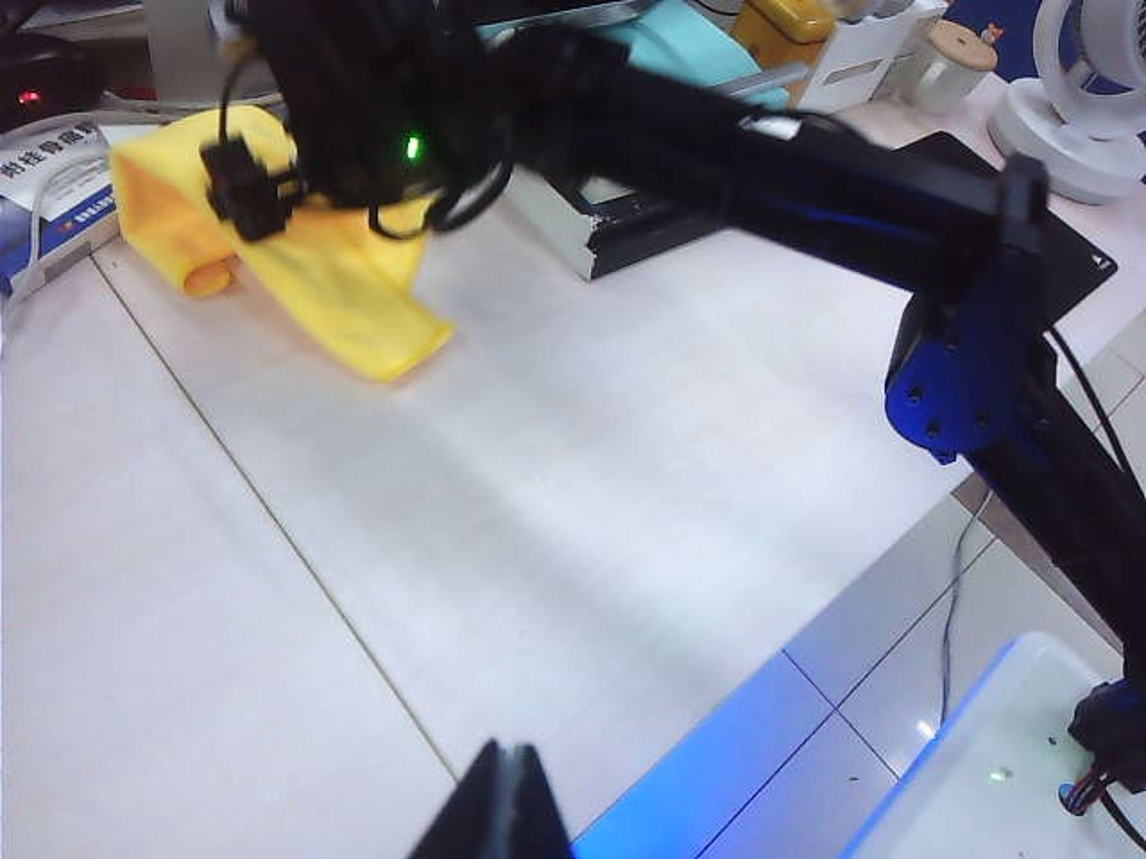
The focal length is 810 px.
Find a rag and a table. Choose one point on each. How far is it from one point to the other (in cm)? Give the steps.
Rag: at (324, 267), depth ≈ 56.7 cm
Table: at (590, 519), depth ≈ 55.3 cm
Gap in the image plane ≈ 25.4 cm
Depth gap = 56.7 − 55.3 = 1.4 cm
Straight-line distance = √(gap in the image plane² + depth gap²) = √(25.4² + 1.4²) = 25.4 cm
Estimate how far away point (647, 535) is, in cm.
55.8
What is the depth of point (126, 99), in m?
0.64
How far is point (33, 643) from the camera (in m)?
0.42
